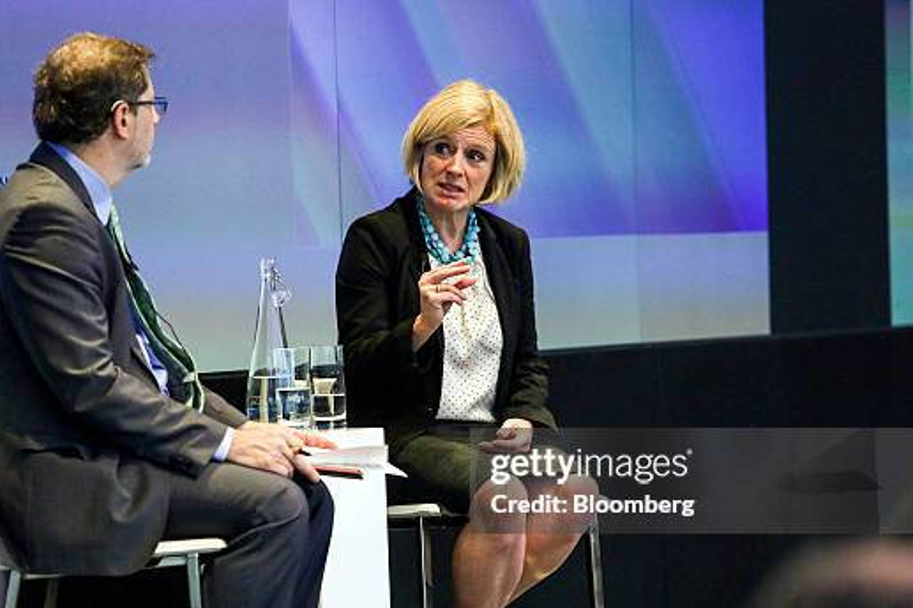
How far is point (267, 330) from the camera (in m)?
7.945
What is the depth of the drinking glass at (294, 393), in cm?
780.1
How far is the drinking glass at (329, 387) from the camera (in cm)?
778.7
